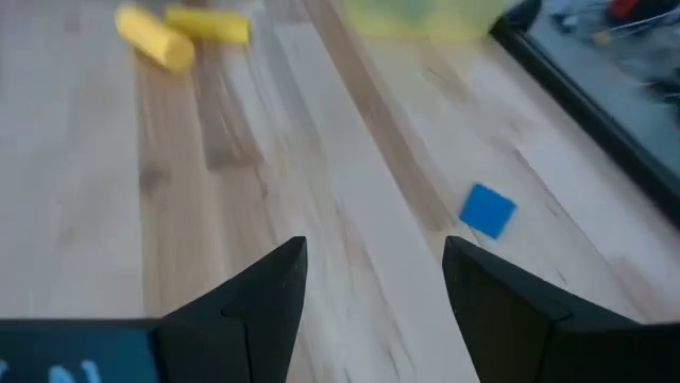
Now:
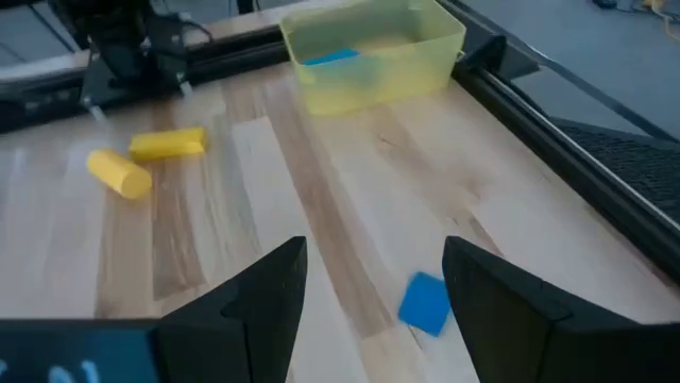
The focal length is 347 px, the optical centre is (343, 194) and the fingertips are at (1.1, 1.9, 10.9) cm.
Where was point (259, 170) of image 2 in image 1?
[310, 72]
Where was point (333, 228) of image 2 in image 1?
[391, 136]
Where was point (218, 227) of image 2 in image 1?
[273, 116]
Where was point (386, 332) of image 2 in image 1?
[450, 229]
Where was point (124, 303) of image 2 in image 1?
[174, 172]
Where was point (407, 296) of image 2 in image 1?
[468, 202]
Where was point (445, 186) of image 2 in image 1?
[491, 121]
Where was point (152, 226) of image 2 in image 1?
[197, 102]
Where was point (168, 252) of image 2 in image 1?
[219, 129]
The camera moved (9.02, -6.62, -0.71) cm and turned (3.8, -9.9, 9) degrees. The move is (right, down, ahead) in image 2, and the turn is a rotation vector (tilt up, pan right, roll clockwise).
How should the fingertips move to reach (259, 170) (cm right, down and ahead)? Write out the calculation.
In image 1: (310, 72)
Lens distortion: small
Corrected for the turn = (310, 72) rotated by (-3.8, 9.9, -9) degrees = (354, 100)
Parallax in x = 354 - 259 = 95 px
Pixels from centre = 354 - 343 = 11 px
Depth = (focal length · move right - pixels from centre · move ahead) / parallax = (347 · 9.02 - 11 · (-0.71)) / 95 = (3129.94 - (-7.81)) / 95 = 3137.75 / 95 = 33.0 cm
Right of the camera = (x - centre x) · depth / focal length = (259 - 343) · 33.0 / 347 = -8.0 cm
Down from the camera = (y - centre y) · depth / focal length = (170 - 194) · 33.0 / 347 = -2.3 cm
From the fingertips = (right, down, depth) - fingertips = (-8.0, -2.3, 33.0) - (1.1, 1.9, 10.9) = (-9.1, -4.2, 22.1) cm
Between the fingers? no
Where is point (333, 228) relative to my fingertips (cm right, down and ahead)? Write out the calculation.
In image 1: (391, 136)
Lens distortion: small
Corrected for the turn = (391, 136) rotated by (-3.8, 9.9, -9) degrees = (445, 146)
Parallax in x = 445 - 333 = 112 px
Pixels from centre = 445 - 343 = 102 px
Depth = (focal length · move right - pixels from centre · move ahead) / parallax = (347 · 9.02 - 102 · (-0.71)) / 112 = (3129.94 - (-72.42)) / 112 = 3202.36 / 112 = 28.6 cm
Right of the camera = (x - centre x) · depth / focal length = (333 - 343) · 28.6 / 347 = -0.8 cm
Down from the camera = (y - centre y) · depth / focal length = (228 - 194) · 28.6 / 347 = 2.8 cm
From the fingertips = (right, down, depth) - fingertips = (-0.8, 2.8, 28.6) - (1.1, 1.9, 10.9) = (-1.9, 0.9, 17.7) cm
Between the fingers? no
